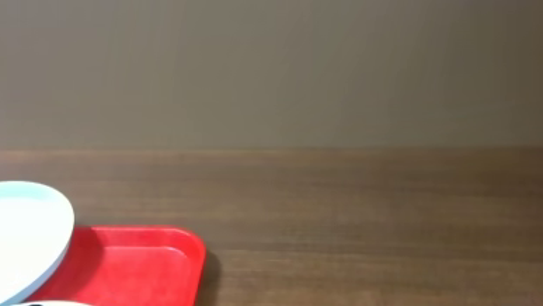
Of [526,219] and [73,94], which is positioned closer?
[526,219]

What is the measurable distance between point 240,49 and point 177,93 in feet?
0.340

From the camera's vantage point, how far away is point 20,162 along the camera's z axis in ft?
1.993

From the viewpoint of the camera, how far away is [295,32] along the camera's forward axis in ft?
1.831

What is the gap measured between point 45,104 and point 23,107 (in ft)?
0.108

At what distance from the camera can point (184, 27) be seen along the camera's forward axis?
0.562 meters

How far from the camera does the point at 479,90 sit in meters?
0.577

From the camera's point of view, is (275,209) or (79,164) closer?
(275,209)

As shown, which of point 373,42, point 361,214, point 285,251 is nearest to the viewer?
point 285,251

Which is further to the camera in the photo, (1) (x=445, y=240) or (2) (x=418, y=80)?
(2) (x=418, y=80)

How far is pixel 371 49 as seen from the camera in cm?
56.2

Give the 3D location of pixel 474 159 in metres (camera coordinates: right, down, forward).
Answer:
(0.260, 0.008, 0.579)

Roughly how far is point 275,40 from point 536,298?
38.7cm

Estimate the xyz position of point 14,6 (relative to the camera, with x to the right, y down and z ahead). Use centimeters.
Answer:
(-31.7, -18.1, 56.2)

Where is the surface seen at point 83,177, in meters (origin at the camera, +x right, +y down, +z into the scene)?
(-0.231, 0.030, 0.558)

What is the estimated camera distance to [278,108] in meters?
0.604

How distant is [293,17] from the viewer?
1.803 feet

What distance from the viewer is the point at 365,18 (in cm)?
54.6

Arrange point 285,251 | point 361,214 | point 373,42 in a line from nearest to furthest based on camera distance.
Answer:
point 285,251 → point 361,214 → point 373,42

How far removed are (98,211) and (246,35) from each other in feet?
0.882

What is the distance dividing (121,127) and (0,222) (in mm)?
224

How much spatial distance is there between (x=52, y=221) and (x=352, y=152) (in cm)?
36.8

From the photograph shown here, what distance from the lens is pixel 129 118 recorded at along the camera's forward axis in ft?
2.037
